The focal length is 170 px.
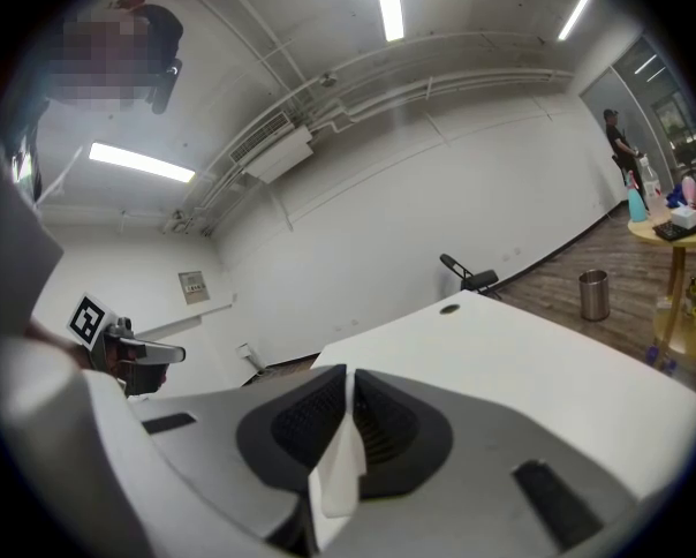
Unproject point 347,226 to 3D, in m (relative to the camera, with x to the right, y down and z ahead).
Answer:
(-0.009, -0.761, 2.464)

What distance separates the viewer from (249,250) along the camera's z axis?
2949 millimetres

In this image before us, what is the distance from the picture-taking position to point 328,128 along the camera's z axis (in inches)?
83.88

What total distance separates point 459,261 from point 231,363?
405.3 cm

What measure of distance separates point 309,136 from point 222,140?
130.0 centimetres

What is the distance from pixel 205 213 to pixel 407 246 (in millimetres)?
3531

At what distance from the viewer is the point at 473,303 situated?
0.465 meters

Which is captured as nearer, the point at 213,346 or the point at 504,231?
the point at 504,231

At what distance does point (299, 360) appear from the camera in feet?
9.601

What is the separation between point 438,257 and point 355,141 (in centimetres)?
214.8

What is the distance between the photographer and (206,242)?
3.001 meters

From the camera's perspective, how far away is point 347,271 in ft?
8.309

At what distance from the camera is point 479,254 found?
2041mm

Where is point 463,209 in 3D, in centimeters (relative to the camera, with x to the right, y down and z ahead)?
(157.5, -95.2, 202.6)

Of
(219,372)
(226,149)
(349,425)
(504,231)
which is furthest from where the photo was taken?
(219,372)

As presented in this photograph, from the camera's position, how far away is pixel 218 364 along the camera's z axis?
240.4 cm

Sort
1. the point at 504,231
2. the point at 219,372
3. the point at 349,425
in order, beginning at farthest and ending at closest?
the point at 219,372 → the point at 504,231 → the point at 349,425

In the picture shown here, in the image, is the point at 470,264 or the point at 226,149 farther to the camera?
the point at 470,264

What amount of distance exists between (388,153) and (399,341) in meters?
2.673

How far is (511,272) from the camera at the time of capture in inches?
76.50

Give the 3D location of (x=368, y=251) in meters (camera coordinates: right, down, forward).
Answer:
(0.284, -0.383, 2.428)

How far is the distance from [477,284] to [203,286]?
4.125 m

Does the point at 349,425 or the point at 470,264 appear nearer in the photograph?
the point at 349,425
